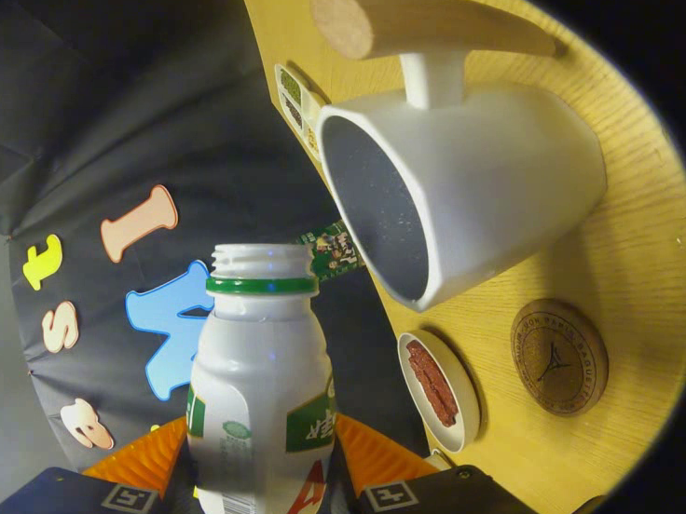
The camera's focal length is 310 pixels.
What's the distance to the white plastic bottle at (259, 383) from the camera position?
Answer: Approx. 8.3 cm
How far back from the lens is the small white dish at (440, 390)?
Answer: Approx. 33.1 cm
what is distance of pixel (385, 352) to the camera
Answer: Approx. 67.6 cm
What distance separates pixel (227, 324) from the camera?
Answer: Approx. 8.9 cm
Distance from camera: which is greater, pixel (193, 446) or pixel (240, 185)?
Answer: Pixel (240, 185)
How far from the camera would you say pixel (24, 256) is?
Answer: Approx. 67.8 cm
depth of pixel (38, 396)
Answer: Approx. 58.9 cm
